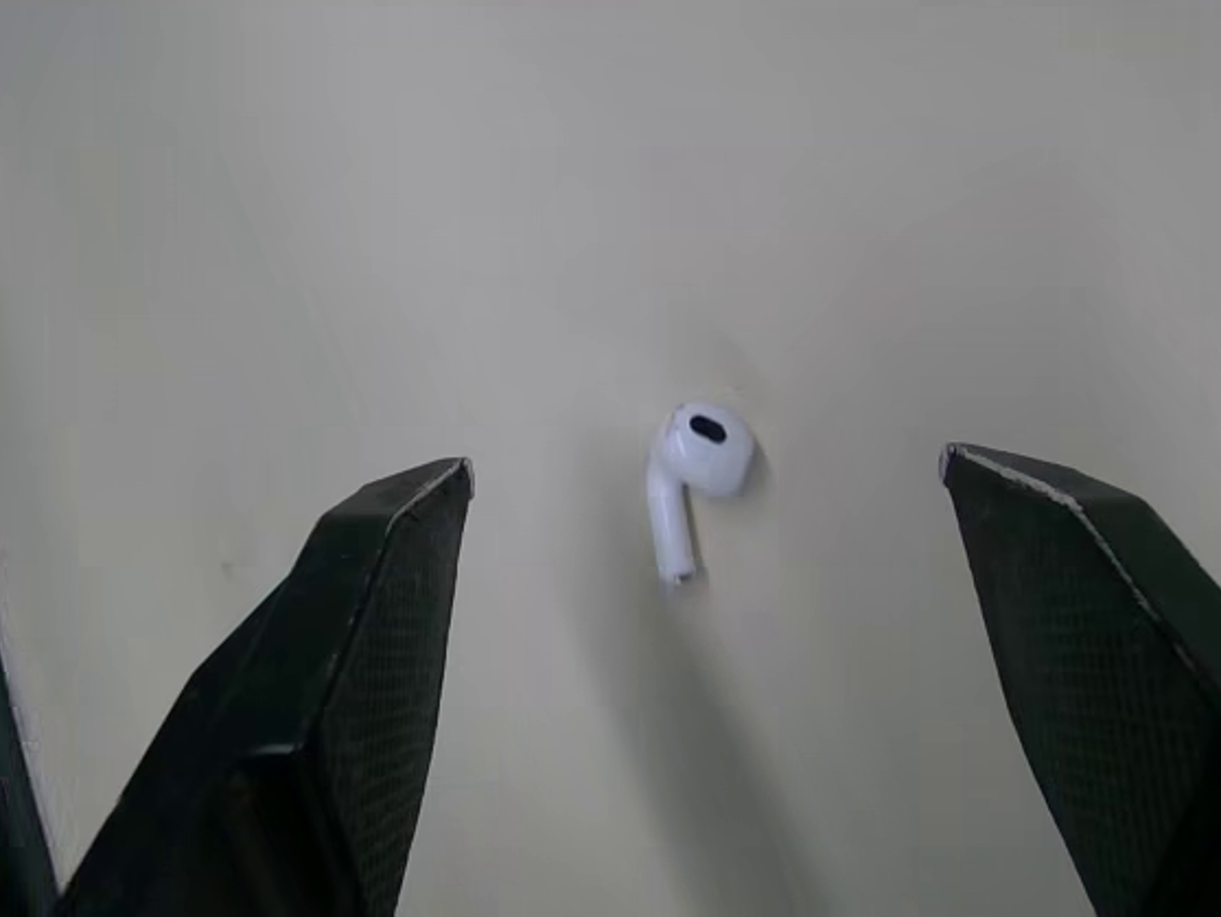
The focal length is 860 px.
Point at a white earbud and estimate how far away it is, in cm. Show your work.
Location: (705, 447)
Edge pixels: (654, 541), (728, 410)
Size in the image = √((728 - 654)² + (541 - 410)²) = 150 px
Actual size ≈ 2.5 cm
Distance from the camera = focal length × actual size / size in the image = 860 × 2.5 / 150 = 14.3 cm
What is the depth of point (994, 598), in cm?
9.0
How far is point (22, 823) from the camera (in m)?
0.157
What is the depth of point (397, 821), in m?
0.073
